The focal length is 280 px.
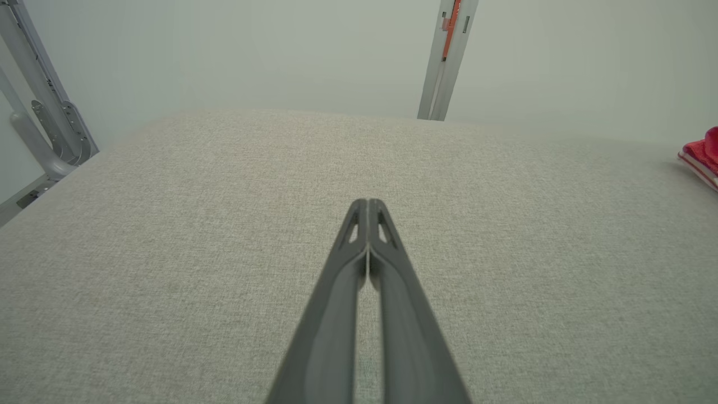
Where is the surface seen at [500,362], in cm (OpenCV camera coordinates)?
(9.0, 10.8, 16.8)

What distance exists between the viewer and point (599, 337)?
18.2cm

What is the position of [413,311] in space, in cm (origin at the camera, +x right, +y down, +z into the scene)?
(1.3, 2.8, 6.3)

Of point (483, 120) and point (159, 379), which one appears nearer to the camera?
point (159, 379)

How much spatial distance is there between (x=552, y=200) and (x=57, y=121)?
118.1cm

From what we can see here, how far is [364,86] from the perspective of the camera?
720 millimetres

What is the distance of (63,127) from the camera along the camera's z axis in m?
0.75

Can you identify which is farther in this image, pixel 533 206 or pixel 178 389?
pixel 533 206

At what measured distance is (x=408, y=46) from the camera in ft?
2.17

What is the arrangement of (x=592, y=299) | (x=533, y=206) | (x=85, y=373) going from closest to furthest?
(x=85, y=373) → (x=592, y=299) → (x=533, y=206)

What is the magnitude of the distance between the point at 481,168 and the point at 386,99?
475 mm

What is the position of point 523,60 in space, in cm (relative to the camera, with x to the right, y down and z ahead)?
(40.8, -32.5, 66.5)

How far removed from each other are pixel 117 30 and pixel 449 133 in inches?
32.03

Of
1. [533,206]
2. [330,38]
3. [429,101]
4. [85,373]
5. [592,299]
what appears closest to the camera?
[85,373]

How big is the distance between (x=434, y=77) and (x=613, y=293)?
624mm

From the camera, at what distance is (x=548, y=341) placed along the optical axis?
17.8cm

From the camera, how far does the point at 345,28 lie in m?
0.64

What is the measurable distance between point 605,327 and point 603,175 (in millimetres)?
238

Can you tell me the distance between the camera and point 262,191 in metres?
0.27

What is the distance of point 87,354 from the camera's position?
0.15 m

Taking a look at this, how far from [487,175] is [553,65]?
57.4cm

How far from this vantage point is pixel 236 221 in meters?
0.24

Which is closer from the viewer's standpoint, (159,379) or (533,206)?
(159,379)
